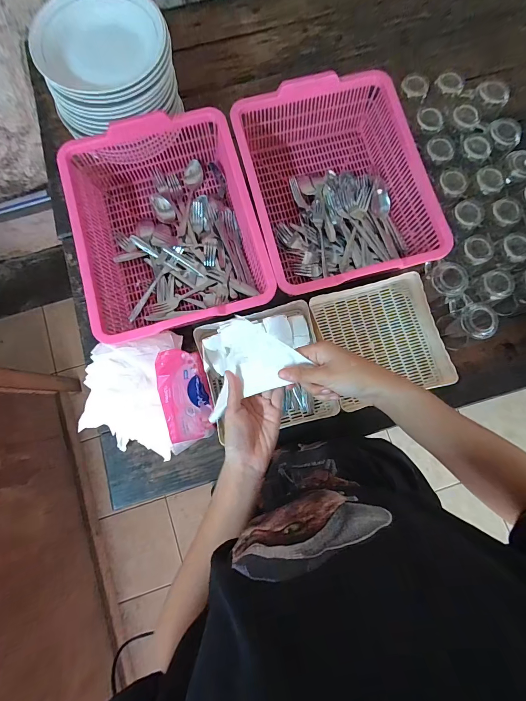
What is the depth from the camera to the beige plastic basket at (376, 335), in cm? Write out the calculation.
Edges: (386, 279), (429, 389)
Actual size across the line of sight ≈ 22.0 cm
Apparent size = √((429 - 386)² + (389 - 279)²) = 118 px
Focal length ≈ 330 px
Distance from the camera = focal length · actual size / apparent size = 330 · 22.0 / 118 = 61.5 cm
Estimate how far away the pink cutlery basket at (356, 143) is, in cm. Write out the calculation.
Edges: (311, 75), (370, 277)
Actual size across the line of sight ≈ 39.6 cm
Apparent size = √((370 - 311)² + (277 - 75)²) = 210 px
Distance from the camera = focal length · actual size / apparent size = 330 · 39.6 / 210 = 62.2 cm
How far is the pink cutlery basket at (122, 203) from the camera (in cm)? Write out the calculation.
Edges: (134, 117), (190, 324)
Actual size across the line of sight ≈ 40.1 cm
Apparent size = √((190 - 134)² + (324 - 117)²) = 214 px
Distance from the camera = focal length · actual size / apparent size = 330 · 40.1 / 214 = 61.8 cm
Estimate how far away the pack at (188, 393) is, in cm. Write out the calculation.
Edges: (173, 348), (196, 441)
Actual size across the line of sight ≈ 16.1 cm
Apparent size = √((196 - 173)² + (441 - 348)²) = 96 px
Distance from the camera = focal length · actual size / apparent size = 330 · 16.1 / 96 = 55.3 cm
